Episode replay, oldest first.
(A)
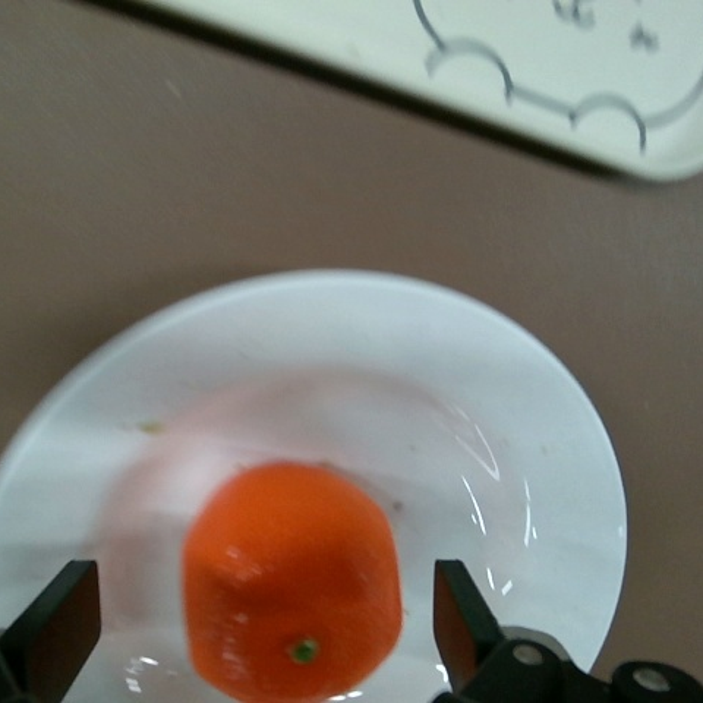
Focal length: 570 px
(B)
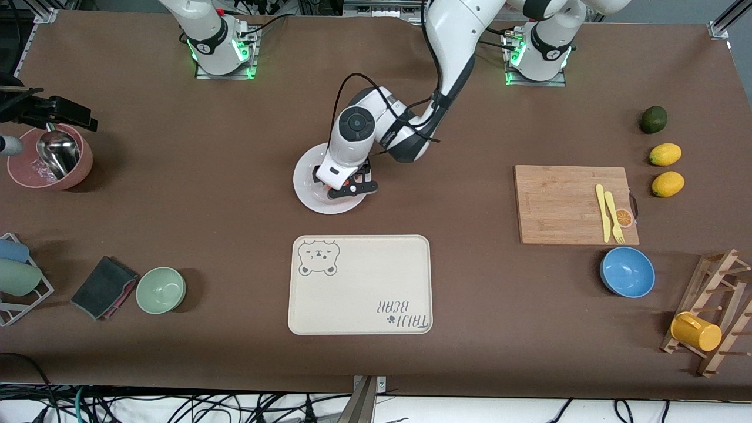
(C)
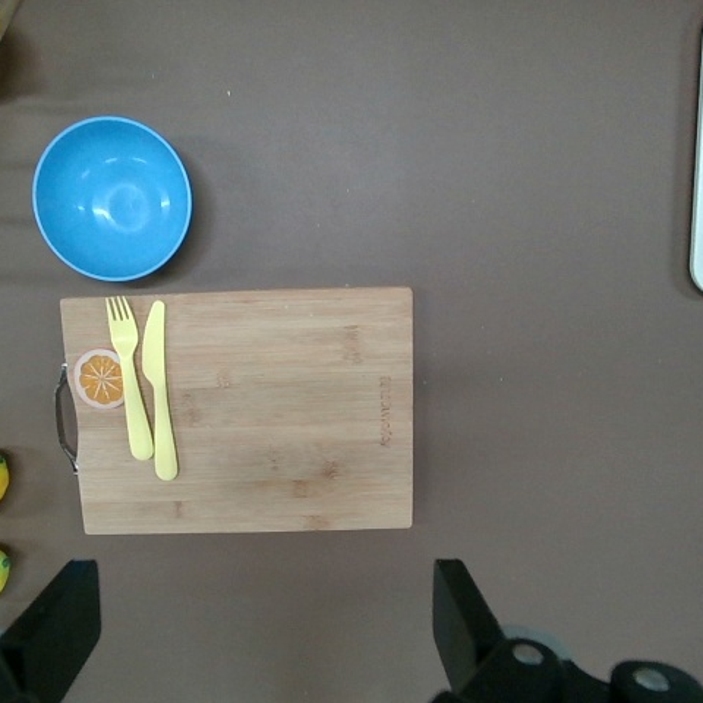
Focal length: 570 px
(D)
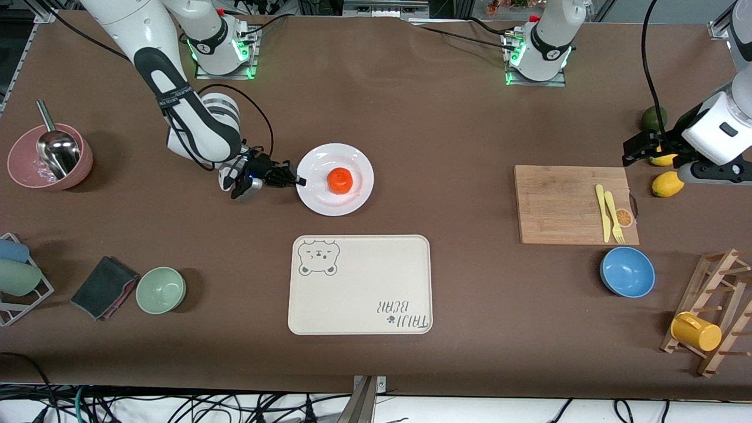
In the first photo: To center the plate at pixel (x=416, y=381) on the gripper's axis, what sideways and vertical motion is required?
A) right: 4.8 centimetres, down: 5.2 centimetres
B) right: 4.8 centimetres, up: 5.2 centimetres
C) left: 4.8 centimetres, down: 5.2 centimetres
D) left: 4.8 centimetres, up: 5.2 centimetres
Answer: B) right: 4.8 centimetres, up: 5.2 centimetres
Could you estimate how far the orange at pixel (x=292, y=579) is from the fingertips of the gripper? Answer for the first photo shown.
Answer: 0.9 centimetres
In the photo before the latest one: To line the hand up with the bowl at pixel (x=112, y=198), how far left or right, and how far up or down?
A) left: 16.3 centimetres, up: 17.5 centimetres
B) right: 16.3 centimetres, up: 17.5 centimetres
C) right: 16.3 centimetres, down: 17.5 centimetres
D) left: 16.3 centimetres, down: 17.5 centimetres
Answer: A) left: 16.3 centimetres, up: 17.5 centimetres
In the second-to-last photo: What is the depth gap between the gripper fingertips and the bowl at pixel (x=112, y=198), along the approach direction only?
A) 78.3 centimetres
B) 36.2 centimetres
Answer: B) 36.2 centimetres
